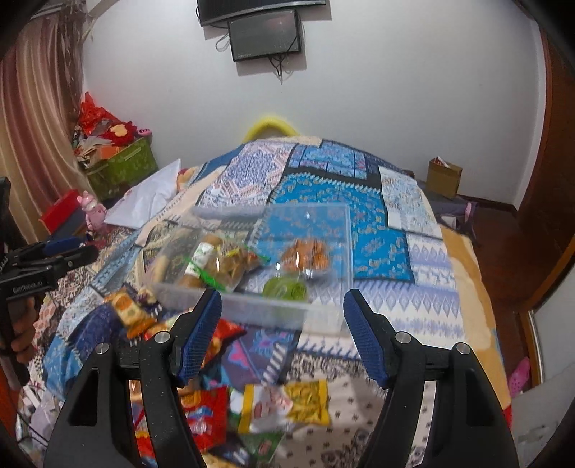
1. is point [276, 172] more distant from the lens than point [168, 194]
Nope.
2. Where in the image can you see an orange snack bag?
[305, 253]
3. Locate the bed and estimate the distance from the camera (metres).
[424, 288], 0.251 m
